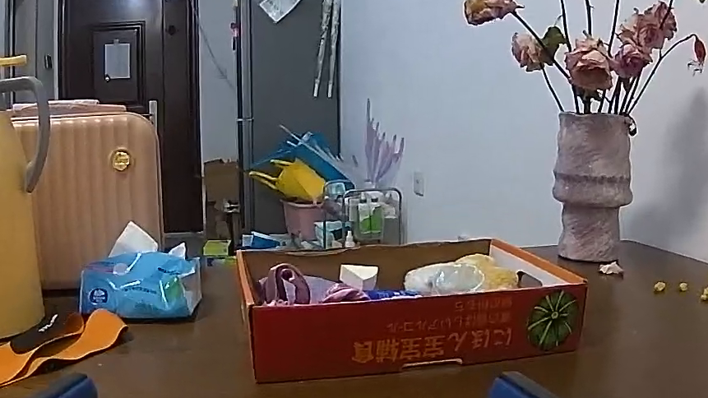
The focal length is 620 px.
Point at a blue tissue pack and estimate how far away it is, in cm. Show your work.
Pixel: (154, 285)
Endpoints: (80, 286), (200, 286)
Size in pixels = 200 - 80 = 120 px
Physical size ≈ 14.1 cm
Depth = focal length × physical size / size in pixels = 620 × 14.1 / 120 = 72.8 cm
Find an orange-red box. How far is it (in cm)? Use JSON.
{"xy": [537, 318], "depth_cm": 54.6}
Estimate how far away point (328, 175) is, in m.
2.98
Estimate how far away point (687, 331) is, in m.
0.58
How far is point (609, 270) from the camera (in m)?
0.83
